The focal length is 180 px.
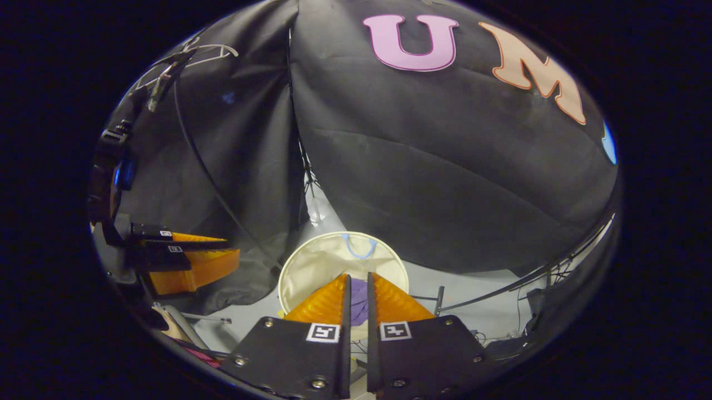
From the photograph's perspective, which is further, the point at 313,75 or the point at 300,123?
the point at 300,123

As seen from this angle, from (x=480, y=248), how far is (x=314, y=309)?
25.86 inches

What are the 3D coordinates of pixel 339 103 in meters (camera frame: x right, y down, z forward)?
(-0.058, -0.361, 0.475)

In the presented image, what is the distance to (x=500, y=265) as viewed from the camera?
50.8cm

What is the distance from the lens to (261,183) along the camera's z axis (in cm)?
53.5

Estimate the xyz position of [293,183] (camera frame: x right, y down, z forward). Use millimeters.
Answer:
(-248, -93, 659)

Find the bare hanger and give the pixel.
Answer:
(223, 48)

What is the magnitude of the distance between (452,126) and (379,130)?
0.212 m

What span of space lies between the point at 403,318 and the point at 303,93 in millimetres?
695

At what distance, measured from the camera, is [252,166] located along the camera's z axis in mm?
495

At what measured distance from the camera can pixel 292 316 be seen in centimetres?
7.8

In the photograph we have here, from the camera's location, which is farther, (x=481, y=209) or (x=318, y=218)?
(x=318, y=218)

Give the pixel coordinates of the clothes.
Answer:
(359,297)

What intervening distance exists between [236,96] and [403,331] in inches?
27.15

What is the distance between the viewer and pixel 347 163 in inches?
23.08

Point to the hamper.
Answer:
(317, 267)

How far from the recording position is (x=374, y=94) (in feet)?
1.384

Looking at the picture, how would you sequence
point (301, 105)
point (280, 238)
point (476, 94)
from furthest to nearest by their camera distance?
point (280, 238) > point (301, 105) > point (476, 94)

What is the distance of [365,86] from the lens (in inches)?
16.34

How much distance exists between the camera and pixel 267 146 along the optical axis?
511 mm
